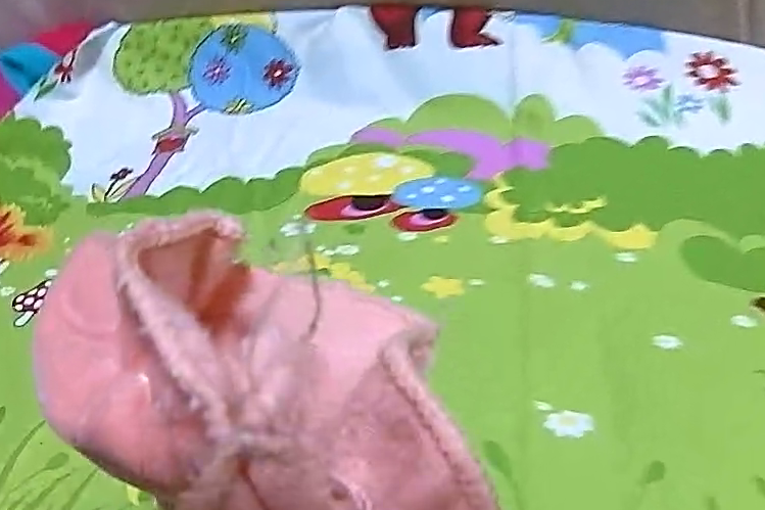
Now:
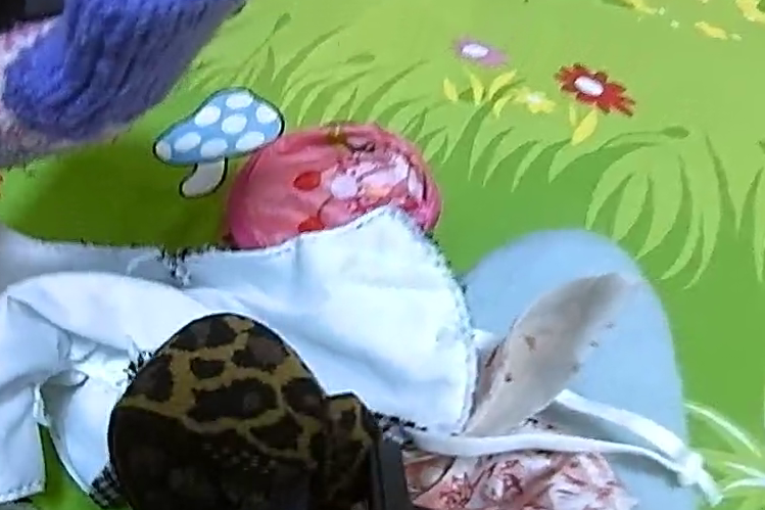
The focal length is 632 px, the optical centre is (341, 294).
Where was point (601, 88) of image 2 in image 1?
hidden
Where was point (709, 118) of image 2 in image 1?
hidden
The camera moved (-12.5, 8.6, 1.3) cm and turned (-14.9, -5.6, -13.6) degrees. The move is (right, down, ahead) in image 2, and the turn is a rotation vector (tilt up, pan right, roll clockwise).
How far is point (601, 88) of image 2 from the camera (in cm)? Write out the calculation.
In image 1: hidden, so can't triangulate
Depth by eye ≈ 26.9 cm
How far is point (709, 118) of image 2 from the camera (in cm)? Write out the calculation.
In image 1: hidden, so can't triangulate
Depth by eye ≈ 25.9 cm
